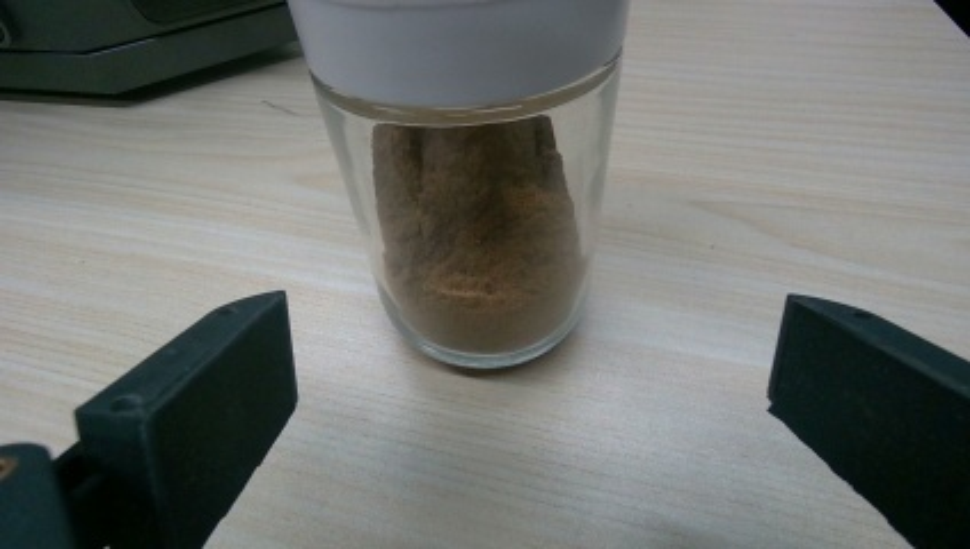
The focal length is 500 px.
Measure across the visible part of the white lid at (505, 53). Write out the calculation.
Actual span: about 5.1 cm
Opposite edges: (305, 53), (616, 53)
Span in pixels = 616 - 305 = 311 px
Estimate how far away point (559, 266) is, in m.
0.106
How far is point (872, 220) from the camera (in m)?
0.164
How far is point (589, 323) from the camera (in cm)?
14.0
